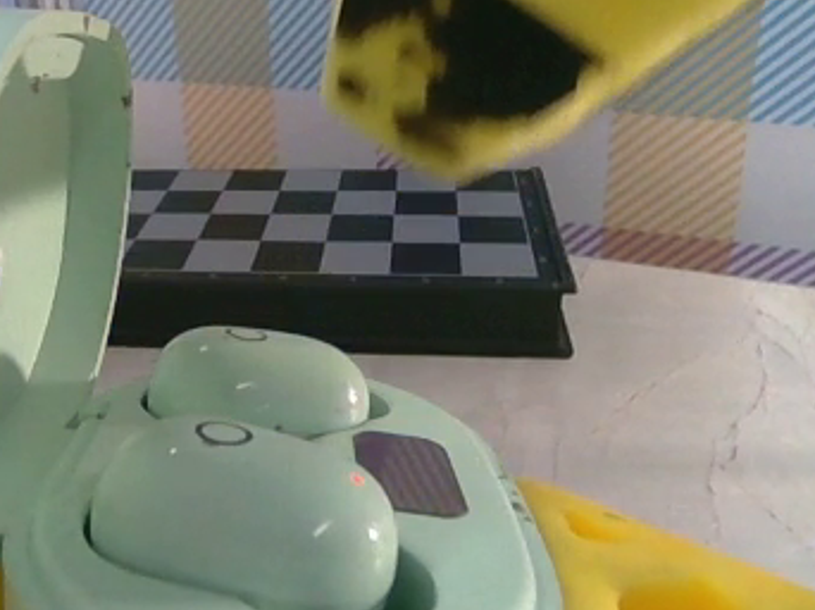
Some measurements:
What's the z-distance of the earbud at (237, 511) from the camera in metres? Round it. Digits only.
0.06
Figure out the length of the earbud at (237, 511). (in metres) Round it. Digits only.
0.02
How far would I have to move to get from the earbud at (237, 511) to the checkerboard at (427, 268) in a straight line in metres? Round it. Digits only.
0.48
